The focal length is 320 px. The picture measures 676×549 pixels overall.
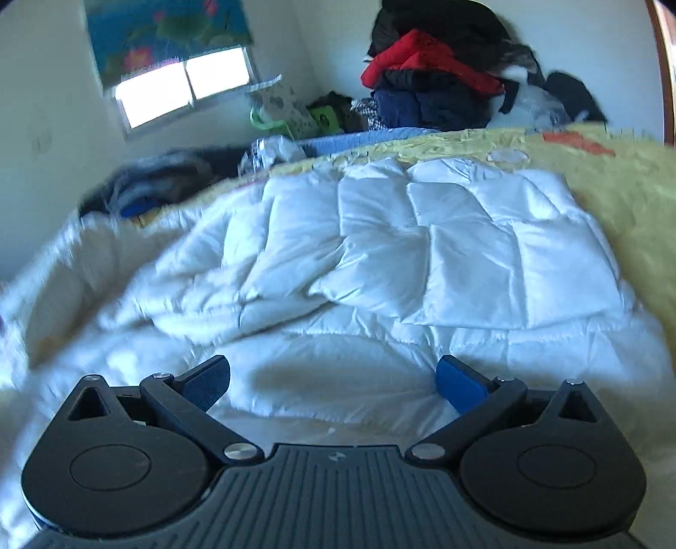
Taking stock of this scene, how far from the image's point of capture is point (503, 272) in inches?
5.77

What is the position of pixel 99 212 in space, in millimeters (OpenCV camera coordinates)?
(-766, -207, 805)

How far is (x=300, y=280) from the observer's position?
171mm

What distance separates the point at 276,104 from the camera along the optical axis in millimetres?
1872

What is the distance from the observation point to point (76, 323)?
0.852 ft

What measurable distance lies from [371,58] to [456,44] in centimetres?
55.2

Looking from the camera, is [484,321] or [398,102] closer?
[484,321]

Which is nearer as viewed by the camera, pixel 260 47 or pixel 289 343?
pixel 289 343

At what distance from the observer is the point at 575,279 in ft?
0.41

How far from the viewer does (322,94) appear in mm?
2407

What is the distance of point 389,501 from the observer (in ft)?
0.14

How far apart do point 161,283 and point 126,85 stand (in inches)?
85.11

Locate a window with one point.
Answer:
(181,87)

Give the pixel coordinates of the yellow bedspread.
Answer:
(631, 177)

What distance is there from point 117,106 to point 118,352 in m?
2.11

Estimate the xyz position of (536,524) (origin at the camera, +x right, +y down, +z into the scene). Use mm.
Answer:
(32, 39, 31)

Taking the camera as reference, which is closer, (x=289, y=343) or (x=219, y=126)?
(x=289, y=343)

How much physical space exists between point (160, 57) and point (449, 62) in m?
1.82

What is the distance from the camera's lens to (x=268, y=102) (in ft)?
6.05

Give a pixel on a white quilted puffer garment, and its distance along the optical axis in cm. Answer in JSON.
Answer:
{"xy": [404, 262], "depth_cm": 16.5}
